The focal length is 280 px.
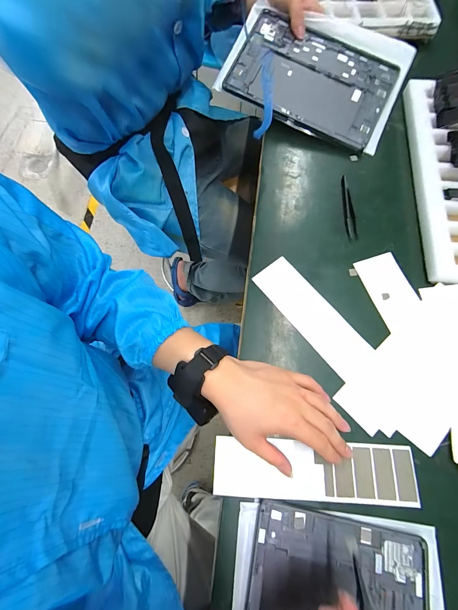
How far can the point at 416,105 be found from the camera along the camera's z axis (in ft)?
1.555

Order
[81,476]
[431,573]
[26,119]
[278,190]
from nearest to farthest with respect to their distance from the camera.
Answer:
[81,476]
[431,573]
[278,190]
[26,119]

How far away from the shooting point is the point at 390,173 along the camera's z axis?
44.9 centimetres

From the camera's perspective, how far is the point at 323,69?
1.561ft

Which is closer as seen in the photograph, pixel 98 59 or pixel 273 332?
pixel 98 59

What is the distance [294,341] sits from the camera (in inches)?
14.12

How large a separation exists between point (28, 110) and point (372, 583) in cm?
210.3

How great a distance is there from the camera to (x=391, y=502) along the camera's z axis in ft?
0.982

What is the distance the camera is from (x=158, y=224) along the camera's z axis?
0.614 m

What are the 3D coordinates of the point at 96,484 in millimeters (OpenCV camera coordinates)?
(-118, 160, 252)

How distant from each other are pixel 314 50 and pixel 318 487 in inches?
25.68

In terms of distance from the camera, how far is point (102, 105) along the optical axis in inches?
17.40

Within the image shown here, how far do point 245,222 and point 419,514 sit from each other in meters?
0.581

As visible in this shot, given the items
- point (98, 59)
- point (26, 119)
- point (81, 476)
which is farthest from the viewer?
point (26, 119)

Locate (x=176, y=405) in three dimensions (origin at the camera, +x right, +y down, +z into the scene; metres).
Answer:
(-0.089, 0.169, 0.474)

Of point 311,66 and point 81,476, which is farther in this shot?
point 311,66

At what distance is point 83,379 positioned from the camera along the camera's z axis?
9.43 inches

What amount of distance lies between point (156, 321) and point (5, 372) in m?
0.158

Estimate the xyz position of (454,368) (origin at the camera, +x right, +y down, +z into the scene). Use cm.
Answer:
(27.5, 7.8, 34.4)

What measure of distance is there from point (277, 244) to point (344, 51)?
37.1 centimetres

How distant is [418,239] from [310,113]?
0.264 metres

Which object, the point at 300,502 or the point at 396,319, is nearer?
the point at 300,502

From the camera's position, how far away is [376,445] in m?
0.318
